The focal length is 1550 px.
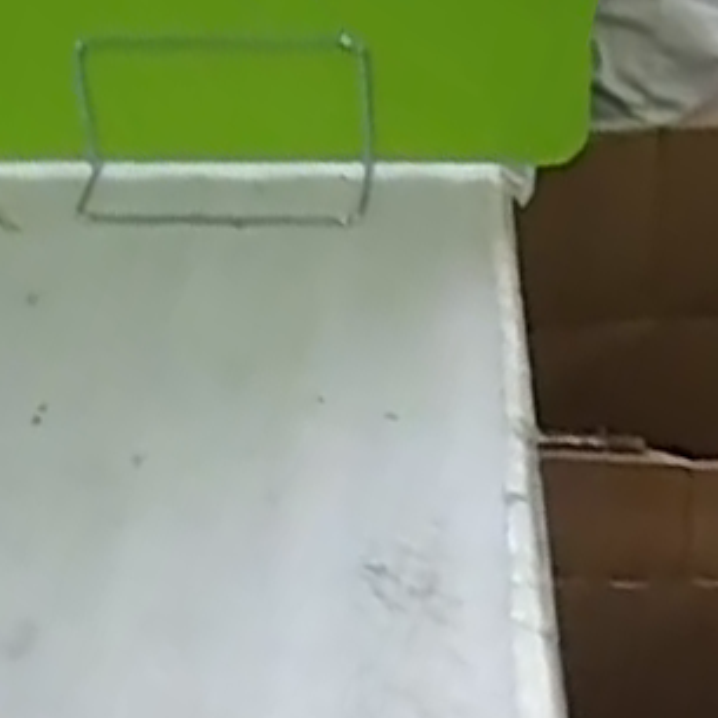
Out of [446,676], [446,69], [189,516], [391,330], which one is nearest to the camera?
[446,676]

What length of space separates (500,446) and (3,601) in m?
0.206

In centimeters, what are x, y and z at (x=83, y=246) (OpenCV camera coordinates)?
(-13.7, -5.6, 77.7)

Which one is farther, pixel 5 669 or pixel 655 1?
pixel 655 1

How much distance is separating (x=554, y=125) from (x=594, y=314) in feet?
0.601

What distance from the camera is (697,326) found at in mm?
1198

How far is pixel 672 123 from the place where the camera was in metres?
1.124

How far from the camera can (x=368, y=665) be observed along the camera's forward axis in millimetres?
538

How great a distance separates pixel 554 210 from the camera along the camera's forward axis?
116.6 cm

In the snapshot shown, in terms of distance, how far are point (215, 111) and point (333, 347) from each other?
8.11 inches

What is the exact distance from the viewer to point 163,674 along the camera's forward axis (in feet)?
1.754

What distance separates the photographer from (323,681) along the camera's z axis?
1.753 feet

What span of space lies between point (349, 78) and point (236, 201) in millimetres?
83

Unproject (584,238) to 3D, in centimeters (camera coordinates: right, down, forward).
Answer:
(16.9, -8.9, 117.7)

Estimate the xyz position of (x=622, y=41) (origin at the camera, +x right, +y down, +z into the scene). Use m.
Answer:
(0.187, -0.225, 1.128)

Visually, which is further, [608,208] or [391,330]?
[608,208]

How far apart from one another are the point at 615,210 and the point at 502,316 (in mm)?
483

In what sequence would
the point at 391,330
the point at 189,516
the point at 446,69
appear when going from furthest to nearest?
the point at 446,69, the point at 391,330, the point at 189,516

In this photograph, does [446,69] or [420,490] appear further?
[446,69]

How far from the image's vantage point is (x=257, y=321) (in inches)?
27.63

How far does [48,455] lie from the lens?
2.091 feet

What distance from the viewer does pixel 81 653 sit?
546 mm

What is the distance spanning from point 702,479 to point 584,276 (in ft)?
1.261
